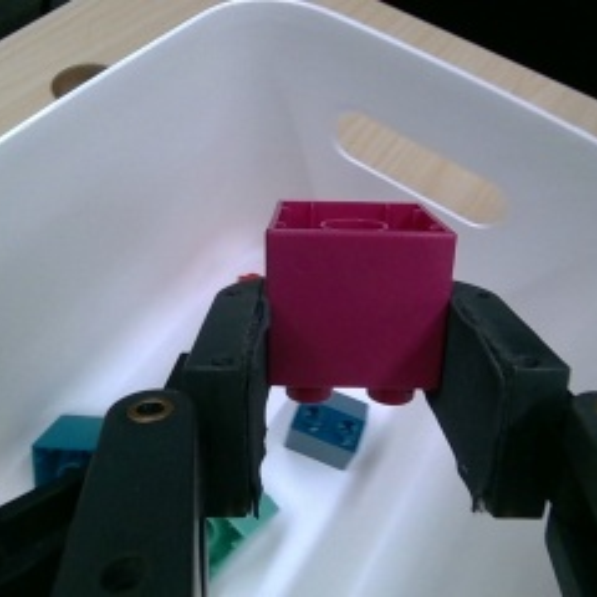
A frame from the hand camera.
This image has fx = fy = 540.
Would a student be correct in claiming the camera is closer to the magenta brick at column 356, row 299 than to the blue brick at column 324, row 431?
yes
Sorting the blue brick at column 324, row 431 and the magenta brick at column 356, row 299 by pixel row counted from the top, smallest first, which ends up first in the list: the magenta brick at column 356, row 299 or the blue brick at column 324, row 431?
the magenta brick
